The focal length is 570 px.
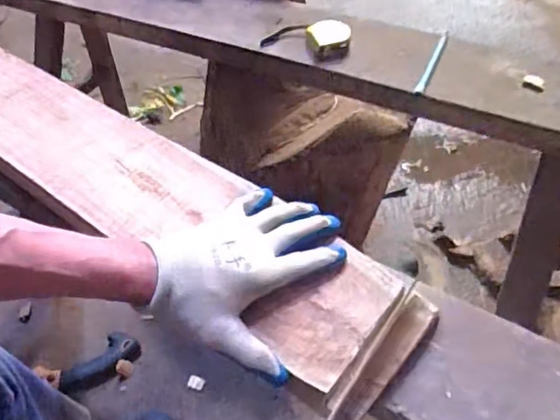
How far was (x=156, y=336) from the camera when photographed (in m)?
0.98

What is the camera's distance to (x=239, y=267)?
458 mm

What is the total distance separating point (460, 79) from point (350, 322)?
0.44m

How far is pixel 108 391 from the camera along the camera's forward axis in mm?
925

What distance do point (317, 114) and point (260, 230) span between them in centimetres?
57.1

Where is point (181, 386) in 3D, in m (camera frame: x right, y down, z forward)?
(-0.170, 0.298, 0.938)

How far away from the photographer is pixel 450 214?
130.3 centimetres

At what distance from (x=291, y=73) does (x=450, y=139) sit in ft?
2.51

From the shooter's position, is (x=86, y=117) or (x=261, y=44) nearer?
(x=86, y=117)

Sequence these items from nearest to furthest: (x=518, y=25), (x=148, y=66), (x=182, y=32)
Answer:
1. (x=182, y=32)
2. (x=148, y=66)
3. (x=518, y=25)

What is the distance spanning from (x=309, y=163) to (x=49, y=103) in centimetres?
39.9

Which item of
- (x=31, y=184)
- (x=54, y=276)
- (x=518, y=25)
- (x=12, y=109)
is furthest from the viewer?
(x=518, y=25)

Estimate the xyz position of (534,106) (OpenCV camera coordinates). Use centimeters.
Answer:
(29.7, -12.4, 75.0)

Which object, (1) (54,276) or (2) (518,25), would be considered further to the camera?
(2) (518,25)

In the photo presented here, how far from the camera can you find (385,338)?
46.8cm

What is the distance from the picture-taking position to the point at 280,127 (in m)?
1.02

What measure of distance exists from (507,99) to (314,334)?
45.6 cm

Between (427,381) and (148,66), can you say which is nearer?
(427,381)

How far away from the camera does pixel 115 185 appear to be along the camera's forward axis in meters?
0.57

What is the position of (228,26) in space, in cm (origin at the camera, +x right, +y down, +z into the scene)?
(-8.2, -27.3, 85.2)

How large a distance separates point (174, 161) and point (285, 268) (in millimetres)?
192

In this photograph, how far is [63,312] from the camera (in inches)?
41.59

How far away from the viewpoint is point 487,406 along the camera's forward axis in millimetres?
466
